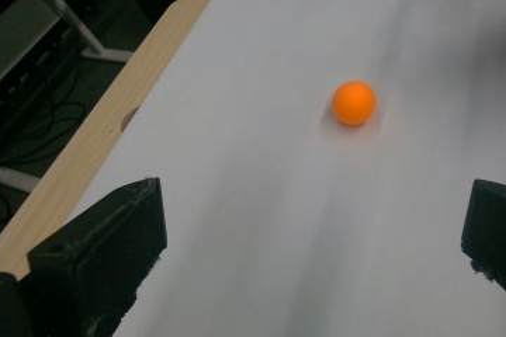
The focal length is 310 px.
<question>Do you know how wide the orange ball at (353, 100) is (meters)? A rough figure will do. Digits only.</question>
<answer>0.04</answer>
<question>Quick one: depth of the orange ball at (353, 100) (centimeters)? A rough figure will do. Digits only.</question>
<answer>27</answer>
